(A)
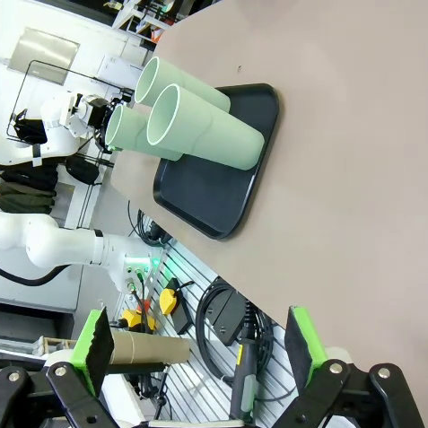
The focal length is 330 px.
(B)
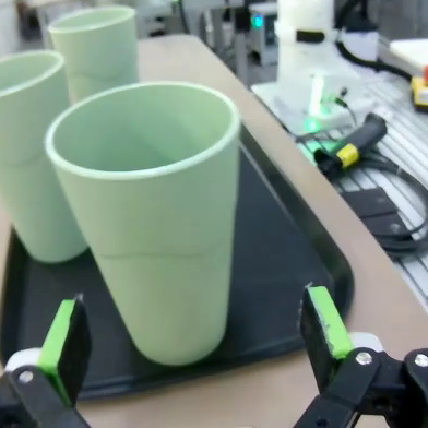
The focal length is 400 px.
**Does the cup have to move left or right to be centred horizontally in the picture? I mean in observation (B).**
right

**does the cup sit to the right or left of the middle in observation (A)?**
left

